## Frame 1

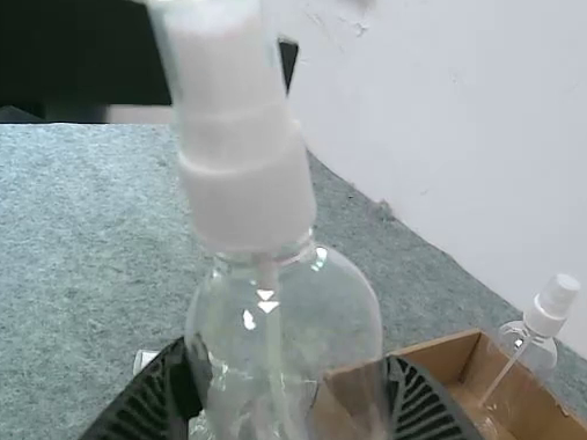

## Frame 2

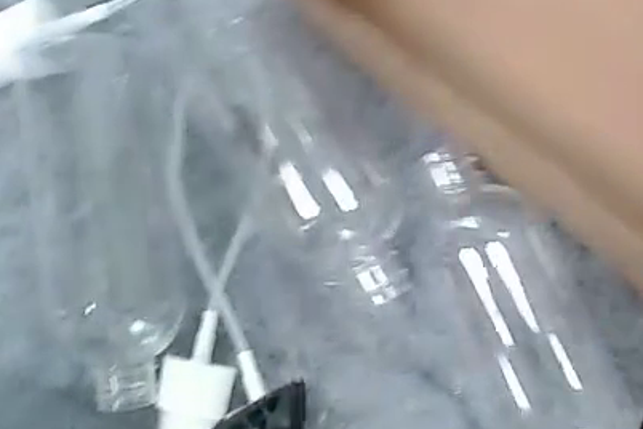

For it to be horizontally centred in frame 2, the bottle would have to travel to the right.
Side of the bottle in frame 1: right.
